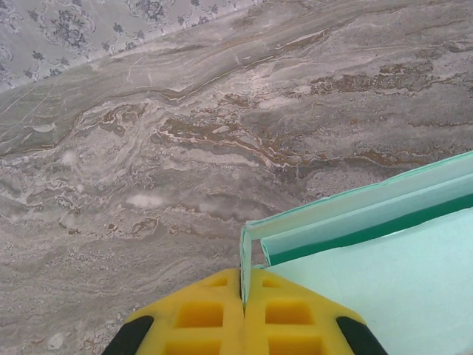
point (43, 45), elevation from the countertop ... 2.6 cm
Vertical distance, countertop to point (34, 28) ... 4.8 cm
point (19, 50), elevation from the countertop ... 2.9 cm
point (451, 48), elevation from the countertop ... 0.0 cm
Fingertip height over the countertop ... 10.5 cm
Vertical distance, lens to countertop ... 20.1 cm
